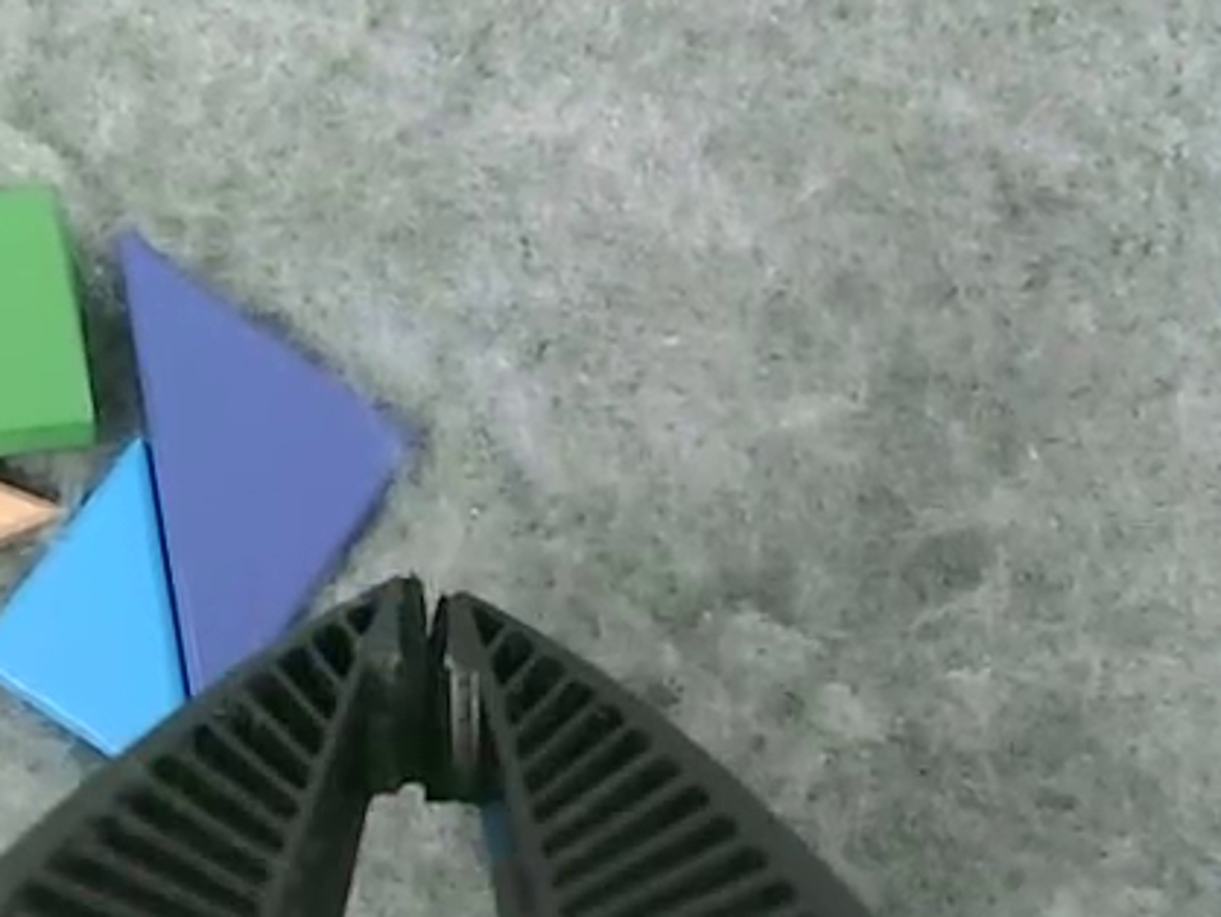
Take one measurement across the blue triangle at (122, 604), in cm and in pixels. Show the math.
Real size: about 2.0 cm
Edge pixels: (50, 548), (177, 647)
Apparent size = sqrt((177 - 50)^2 + (647 - 548)^2) = 161 px
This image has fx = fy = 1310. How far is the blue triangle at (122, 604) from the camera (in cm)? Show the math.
Depth = focal length * real size / apparent size = 1310 * 2.0 / 161 = 16.3 cm
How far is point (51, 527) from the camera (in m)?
0.170
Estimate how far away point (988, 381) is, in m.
0.201
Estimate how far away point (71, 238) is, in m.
0.180
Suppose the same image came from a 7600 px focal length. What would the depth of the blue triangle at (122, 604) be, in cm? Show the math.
Depth = focal length * real size / apparent size = 7600 * 2.0 / 161 = 94.4 cm
